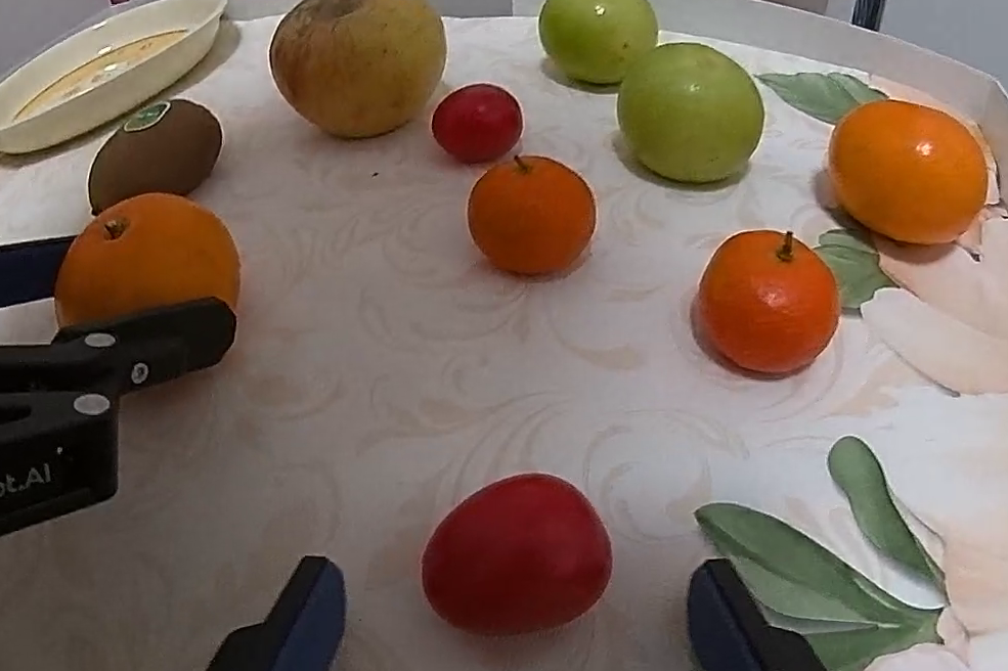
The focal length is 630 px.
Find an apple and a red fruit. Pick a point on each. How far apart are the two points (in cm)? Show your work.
Apple: pixel (689, 106), depth ≈ 18.0 cm
Red fruit: pixel (518, 560), depth ≈ 10.4 cm
Difference across the image ≈ 13.5 cm
Depth difference = 18.0 − 10.4 = 7.6 cm
Total distance = √(difference across the image² + depth difference²) = √(13.5² + 7.6²) = 15.5 cm
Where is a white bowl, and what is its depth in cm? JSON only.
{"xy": [120, 60], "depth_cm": 34.5}
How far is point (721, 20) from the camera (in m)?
0.265
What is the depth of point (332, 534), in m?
0.133
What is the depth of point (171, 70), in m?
0.284
